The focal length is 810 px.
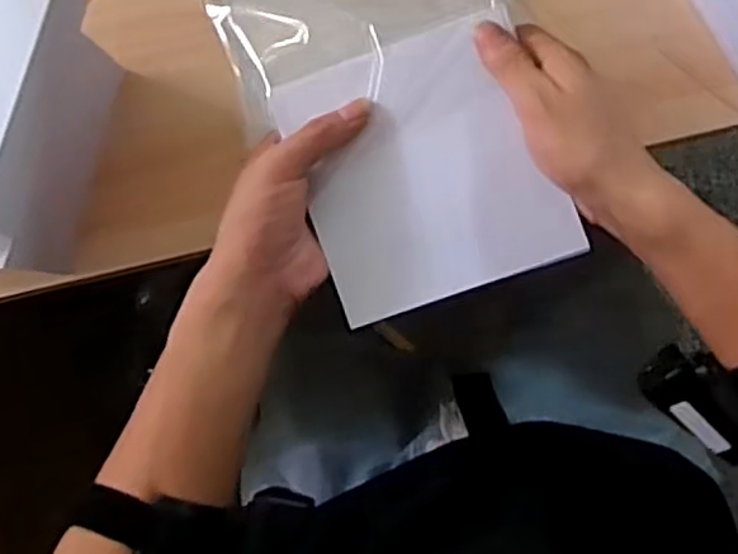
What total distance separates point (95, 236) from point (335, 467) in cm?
25.8

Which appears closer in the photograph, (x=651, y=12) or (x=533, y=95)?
(x=533, y=95)

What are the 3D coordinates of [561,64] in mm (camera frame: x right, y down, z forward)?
(108, -120, 435)

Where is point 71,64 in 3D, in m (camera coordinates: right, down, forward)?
(-0.184, -0.135, 0.502)

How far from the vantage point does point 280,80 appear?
1.620 feet

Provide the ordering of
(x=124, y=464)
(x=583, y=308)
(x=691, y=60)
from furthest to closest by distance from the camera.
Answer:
1. (x=583, y=308)
2. (x=691, y=60)
3. (x=124, y=464)

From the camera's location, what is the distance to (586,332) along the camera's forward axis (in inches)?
27.40

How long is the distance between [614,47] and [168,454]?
0.408 meters

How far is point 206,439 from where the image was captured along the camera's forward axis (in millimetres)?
459

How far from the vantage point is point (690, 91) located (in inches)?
21.91

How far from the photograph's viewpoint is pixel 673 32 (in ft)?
1.853

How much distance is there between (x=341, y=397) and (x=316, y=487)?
0.288 feet

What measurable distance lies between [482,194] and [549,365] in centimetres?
25.9

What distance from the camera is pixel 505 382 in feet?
2.196

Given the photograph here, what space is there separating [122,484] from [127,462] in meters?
0.011

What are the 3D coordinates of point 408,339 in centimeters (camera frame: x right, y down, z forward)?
(3.7, 5.1, 73.9)

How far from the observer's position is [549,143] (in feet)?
1.375

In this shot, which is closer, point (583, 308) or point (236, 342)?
point (236, 342)

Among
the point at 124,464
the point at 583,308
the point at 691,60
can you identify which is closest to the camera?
the point at 124,464

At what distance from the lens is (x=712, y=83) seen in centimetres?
55.2

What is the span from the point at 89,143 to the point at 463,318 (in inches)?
13.69

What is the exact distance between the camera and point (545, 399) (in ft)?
2.096

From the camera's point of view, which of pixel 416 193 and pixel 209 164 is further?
pixel 209 164
